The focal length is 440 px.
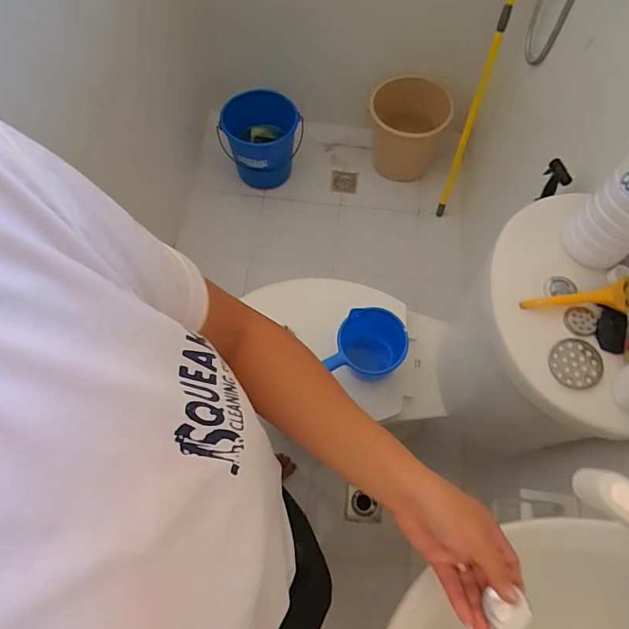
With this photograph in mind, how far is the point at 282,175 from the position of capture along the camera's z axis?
5.236ft

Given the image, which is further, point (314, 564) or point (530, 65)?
point (530, 65)

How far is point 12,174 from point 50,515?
14.5 cm

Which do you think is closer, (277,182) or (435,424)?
(435,424)

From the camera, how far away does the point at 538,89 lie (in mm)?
1203

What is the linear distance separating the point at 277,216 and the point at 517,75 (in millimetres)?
889

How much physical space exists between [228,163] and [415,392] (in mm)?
1135

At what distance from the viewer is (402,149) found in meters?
1.588

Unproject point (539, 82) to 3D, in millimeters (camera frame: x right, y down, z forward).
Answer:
(597, -611, 1186)

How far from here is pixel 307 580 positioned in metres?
0.435

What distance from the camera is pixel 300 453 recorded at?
133.8 centimetres

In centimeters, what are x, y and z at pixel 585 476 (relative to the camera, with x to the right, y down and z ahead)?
(19.9, 11.9, 31.6)

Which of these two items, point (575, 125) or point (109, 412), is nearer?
point (109, 412)

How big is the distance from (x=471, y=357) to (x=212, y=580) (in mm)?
833

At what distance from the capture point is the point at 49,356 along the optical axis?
18.6cm

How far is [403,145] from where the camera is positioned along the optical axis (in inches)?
62.07

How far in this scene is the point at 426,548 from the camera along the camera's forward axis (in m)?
0.370

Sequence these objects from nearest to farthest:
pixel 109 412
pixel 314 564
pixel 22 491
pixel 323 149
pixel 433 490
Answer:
1. pixel 22 491
2. pixel 109 412
3. pixel 433 490
4. pixel 314 564
5. pixel 323 149

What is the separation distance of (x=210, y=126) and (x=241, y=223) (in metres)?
0.348

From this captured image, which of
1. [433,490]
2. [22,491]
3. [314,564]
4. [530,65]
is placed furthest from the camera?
[530,65]

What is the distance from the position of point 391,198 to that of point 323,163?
30.0cm

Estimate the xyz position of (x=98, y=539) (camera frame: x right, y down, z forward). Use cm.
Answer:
(-9.3, 9.7, 18.5)

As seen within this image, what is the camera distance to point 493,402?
36.31 inches
